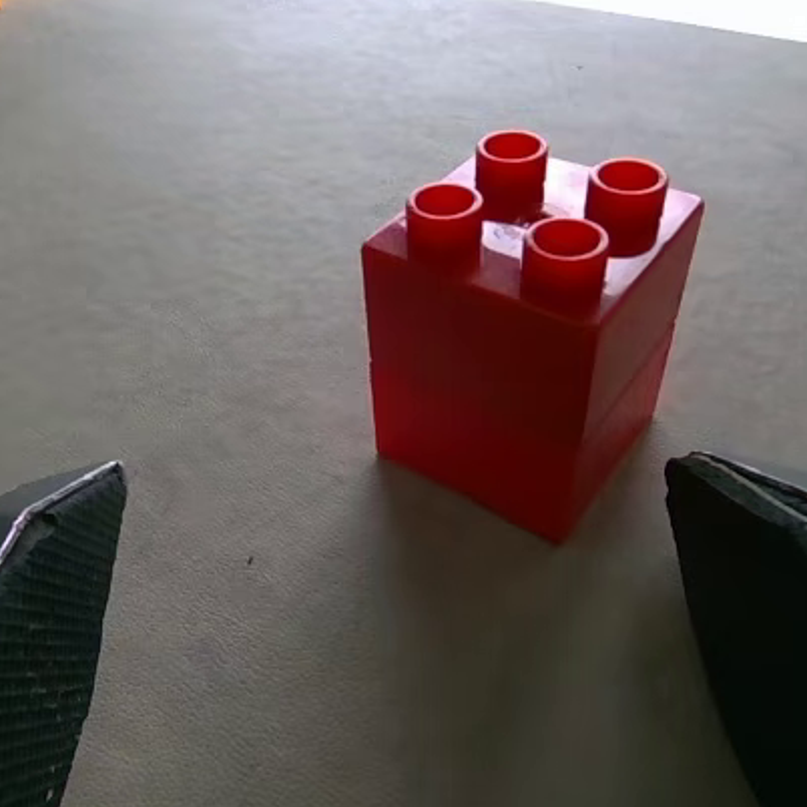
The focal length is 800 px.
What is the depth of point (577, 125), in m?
0.19
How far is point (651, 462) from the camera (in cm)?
11.4
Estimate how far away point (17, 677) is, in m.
0.07
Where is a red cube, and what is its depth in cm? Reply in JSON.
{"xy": [534, 332], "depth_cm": 8.9}
